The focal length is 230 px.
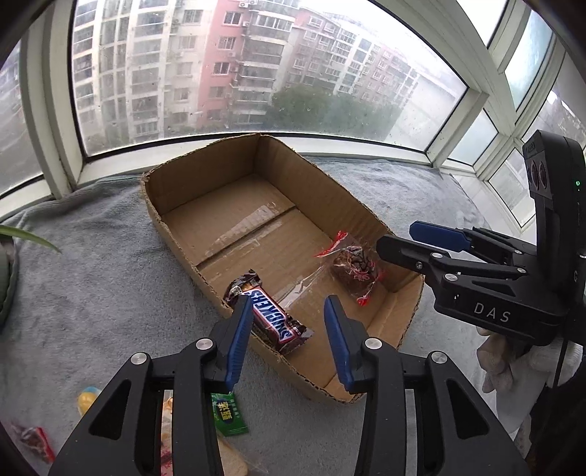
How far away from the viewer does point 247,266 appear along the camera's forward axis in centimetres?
22.0

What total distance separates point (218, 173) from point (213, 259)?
10.9 centimetres

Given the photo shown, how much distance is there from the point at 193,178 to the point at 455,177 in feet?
2.859

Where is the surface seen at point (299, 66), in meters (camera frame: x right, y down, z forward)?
(0.016, -0.260, 0.255)

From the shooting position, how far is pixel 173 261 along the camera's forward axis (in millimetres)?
202

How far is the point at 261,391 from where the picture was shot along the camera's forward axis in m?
0.159

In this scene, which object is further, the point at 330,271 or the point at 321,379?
the point at 330,271

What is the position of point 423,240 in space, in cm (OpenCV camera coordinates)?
(11.6, -0.3, 16.9)

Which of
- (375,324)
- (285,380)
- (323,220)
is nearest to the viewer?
(285,380)

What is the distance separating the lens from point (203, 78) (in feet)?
0.715

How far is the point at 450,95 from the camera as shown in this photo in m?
0.388

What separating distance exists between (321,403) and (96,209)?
324mm

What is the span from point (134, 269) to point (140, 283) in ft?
0.055

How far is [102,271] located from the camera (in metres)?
0.167

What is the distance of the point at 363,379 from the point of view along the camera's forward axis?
0.207ft

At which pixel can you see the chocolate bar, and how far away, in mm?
[269,316], 173 mm

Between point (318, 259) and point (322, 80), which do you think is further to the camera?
point (322, 80)

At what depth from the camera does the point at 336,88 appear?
31.1 centimetres
